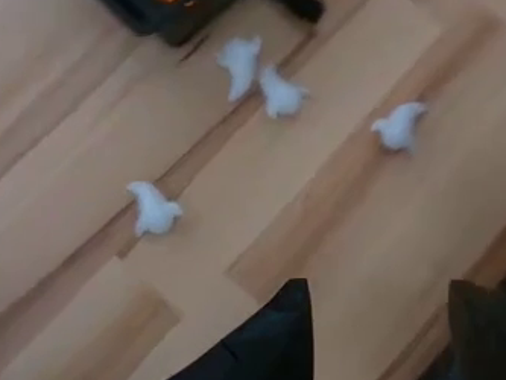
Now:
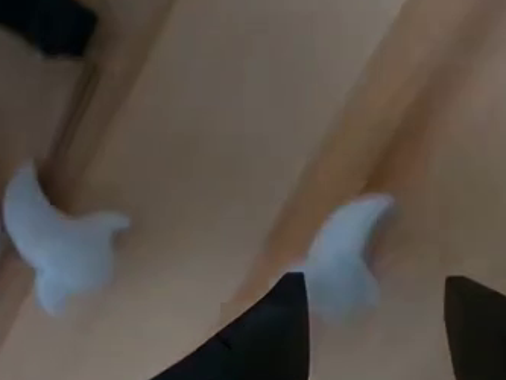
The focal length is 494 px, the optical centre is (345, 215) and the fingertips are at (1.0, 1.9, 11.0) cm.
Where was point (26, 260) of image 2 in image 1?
[264, 94]
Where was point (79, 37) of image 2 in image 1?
[320, 12]
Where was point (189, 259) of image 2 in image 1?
[332, 112]
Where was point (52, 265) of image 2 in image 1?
[278, 96]
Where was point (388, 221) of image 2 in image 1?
[423, 115]
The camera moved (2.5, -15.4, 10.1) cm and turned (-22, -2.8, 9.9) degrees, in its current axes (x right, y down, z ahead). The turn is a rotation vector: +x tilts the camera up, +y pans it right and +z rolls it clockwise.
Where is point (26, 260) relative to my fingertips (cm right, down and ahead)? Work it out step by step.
Same point in image 1: (264, 94)
Lens distortion: small
Corrected for the turn = (264, 94) rotated by (22, 2.8, -9.9) degrees = (234, -119)
Disparity in y = -119 - 260 = -379 px
Pixels from centre = -119 - 215 = -334 px
Depth = (focal length * move down - pixels from centre * move ahead) / disparity = (494 * (-15.4) - (-334) * 10.1) / (-379) = (-7607.6 - (-3373.4)) / (-379) = -4234.2 / (-379) = 11.2 cm
Right of the camera = (x - centre x) * depth / focal length = (26 - 345) * 11.2 / 494 = -7.2 cm
Down from the camera = (y - centre y) * depth / focal length = (260 - 215) * 11.2 / 494 = 1.0 cm
Offset = (right, down, depth) - fingertips = (-7.2, 1.0, 11.2) - (1.0, 1.9, 11.0) = (-8.2, -0.9, 0.2) cm
Between the fingers? no
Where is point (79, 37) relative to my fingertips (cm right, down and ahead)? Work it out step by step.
Same point in image 1: (320, 12)
Lens distortion: small
Corrected for the turn = (320, 12) rotated by (22, 2.8, -9.9) degrees = (277, -257)
Disparity in y = -257 - 37 = -294 px
Pixels from centre = -257 - 215 = -472 px
Depth = (focal length * move down - pixels from centre * move ahead) / disparity = (494 * (-15.4) - (-472) * 10.1) / (-294) = (-7607.6 - (-4767.2)) / (-294) = -2840.4 / (-294) = 9.7 cm
Right of the camera = (x - centre x) * depth / focal length = (79 - 345) * 9.7 / 494 = -5.2 cm
Down from the camera = (y - centre y) * depth / focal length = (37 - 215) * 9.7 / 494 = -3.5 cm
Offset = (right, down, depth) - fingertips = (-5.2, -3.5, 9.7) - (1.0, 1.9, 11.0) = (-6.2, -5.4, -1.3) cm
Between the fingers? no
